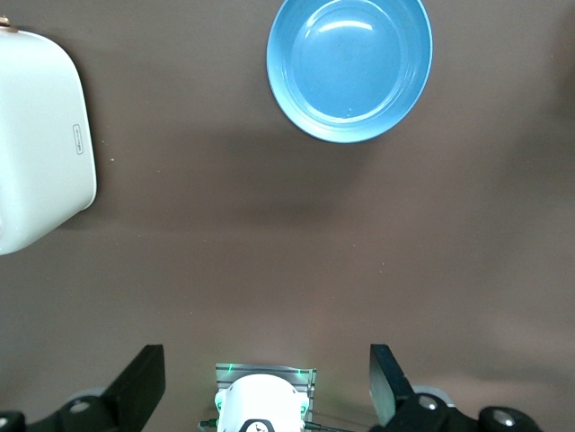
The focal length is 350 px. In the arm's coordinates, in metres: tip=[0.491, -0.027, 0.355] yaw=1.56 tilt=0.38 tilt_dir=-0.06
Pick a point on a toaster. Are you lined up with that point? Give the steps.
Toaster: at (37, 153)
Spot straight below the gripper: (287, 147)
Offset right in the picture ≈ -0.265 m
Offset up in the picture ≈ 0.031 m
Picture right, in the arm's axes = (cos(yaw), sin(yaw)) = (cos(1.56), sin(1.56)) = (0.011, 1.000)
Picture up, in the arm's axes = (-sin(yaw), cos(yaw)) = (-1.000, 0.011)
Move = offset right * picture right + offset up * picture up = -0.265 * (0.011, 1.000) + 0.031 * (-1.000, 0.011) = (-0.034, -0.265) m
Target = tip + move = (0.491, -0.027) + (-0.034, -0.265) = (0.457, -0.292) m
Distance to move = sqrt((-0.034)^2 + (-0.265)^2) = 0.267 m
Lined up (within 0.02 m)? 0.267 >= 0.02, so no
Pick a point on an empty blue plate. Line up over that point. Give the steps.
Empty blue plate: at (350, 66)
Spot straight below the gripper: (287, 147)
Offset right in the picture ≈ 0.083 m
Offset up in the picture ≈ 0.103 m
Picture right, in the arm's axes = (cos(yaw), sin(yaw)) = (cos(1.56), sin(1.56)) = (0.011, 1.000)
Picture up, in the arm's axes = (-sin(yaw), cos(yaw)) = (-1.000, 0.011)
Move = offset right * picture right + offset up * picture up = 0.083 * (0.011, 1.000) + 0.103 * (-1.000, 0.011) = (-0.102, 0.084) m
Target = tip + move = (0.491, -0.027) + (-0.102, 0.084) = (0.389, 0.057) m
Distance to move = sqrt((-0.102)^2 + 0.084^2) = 0.132 m
Lined up already (within 0.02 m)? 0.132 >= 0.02, so no
